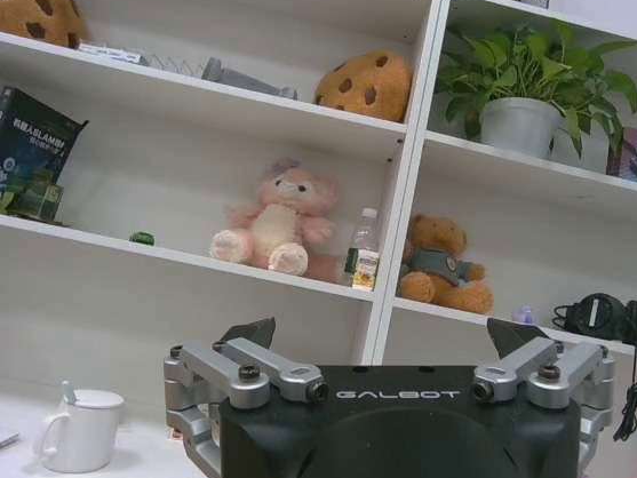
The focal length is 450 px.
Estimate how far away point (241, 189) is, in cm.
110.0
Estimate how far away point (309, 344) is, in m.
1.063
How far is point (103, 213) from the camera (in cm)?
106.3
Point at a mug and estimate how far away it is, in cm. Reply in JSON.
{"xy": [79, 428], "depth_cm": 64.8}
